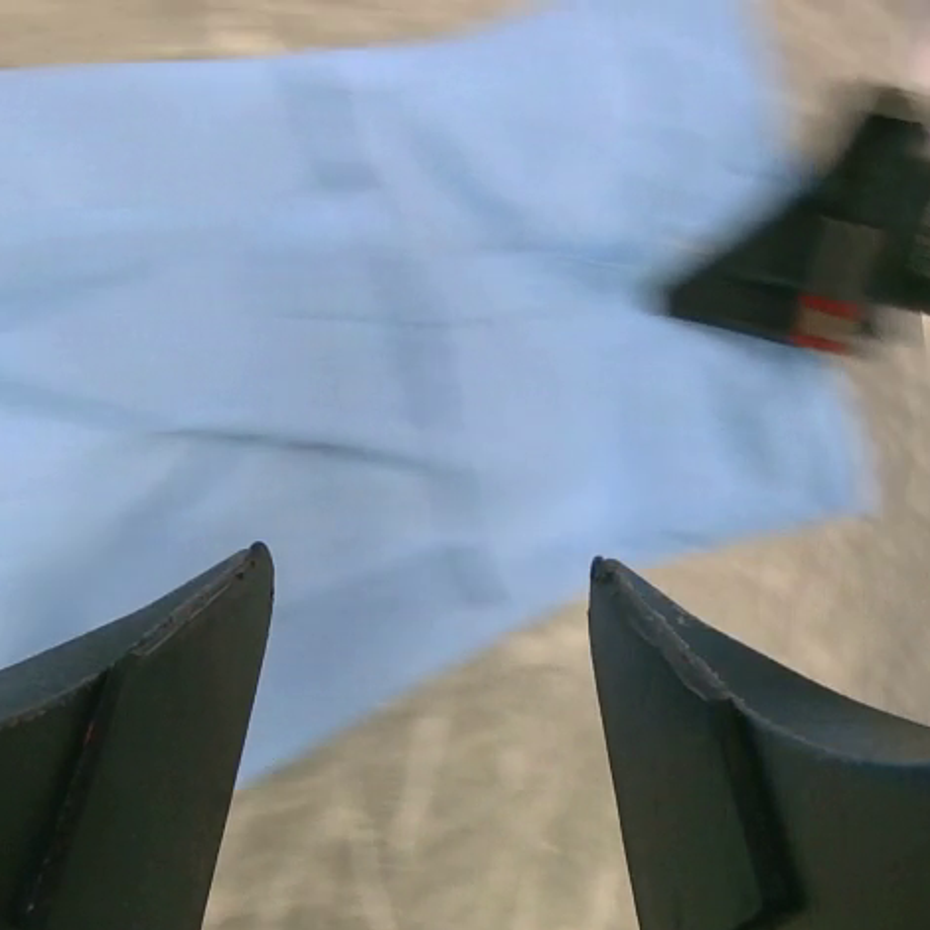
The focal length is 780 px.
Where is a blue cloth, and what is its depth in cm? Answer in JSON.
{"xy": [170, 314], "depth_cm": 29.0}
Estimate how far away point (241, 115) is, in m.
0.307
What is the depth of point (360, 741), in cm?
32.9
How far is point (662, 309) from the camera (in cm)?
37.3
